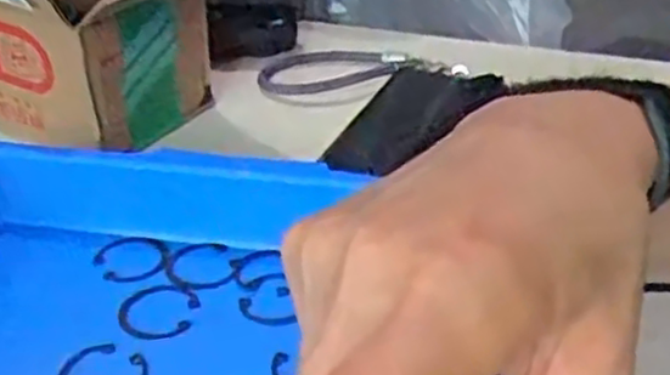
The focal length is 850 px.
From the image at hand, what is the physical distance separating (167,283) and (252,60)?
0.853 feet

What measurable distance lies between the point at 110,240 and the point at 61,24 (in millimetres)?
116

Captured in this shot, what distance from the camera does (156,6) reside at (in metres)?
0.510

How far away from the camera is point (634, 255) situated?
0.644 ft

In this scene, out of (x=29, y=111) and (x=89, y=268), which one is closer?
(x=89, y=268)

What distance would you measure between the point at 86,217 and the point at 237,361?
12.5 cm

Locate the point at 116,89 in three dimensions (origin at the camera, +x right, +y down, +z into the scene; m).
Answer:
(-0.127, -0.057, 0.493)

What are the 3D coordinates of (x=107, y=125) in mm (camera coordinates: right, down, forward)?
(-135, -37, 502)

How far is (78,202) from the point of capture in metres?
0.428

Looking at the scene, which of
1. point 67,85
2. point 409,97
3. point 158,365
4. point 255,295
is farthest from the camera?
point 409,97

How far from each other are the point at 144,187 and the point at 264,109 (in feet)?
0.521

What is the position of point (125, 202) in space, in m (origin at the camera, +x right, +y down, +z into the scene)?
(-0.105, 0.007, 0.427)

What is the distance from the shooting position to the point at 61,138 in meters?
0.508

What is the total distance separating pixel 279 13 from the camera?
0.665 meters

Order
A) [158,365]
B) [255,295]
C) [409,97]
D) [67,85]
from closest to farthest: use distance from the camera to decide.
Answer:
[158,365]
[255,295]
[67,85]
[409,97]

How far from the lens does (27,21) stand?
45.5 centimetres

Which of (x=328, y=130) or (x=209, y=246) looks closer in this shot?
(x=209, y=246)

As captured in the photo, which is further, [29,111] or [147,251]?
[29,111]

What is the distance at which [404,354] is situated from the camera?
154 mm

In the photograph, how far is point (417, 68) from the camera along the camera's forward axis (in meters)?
0.603

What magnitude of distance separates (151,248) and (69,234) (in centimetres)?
4.3

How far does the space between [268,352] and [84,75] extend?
198mm

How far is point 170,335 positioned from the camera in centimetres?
37.6
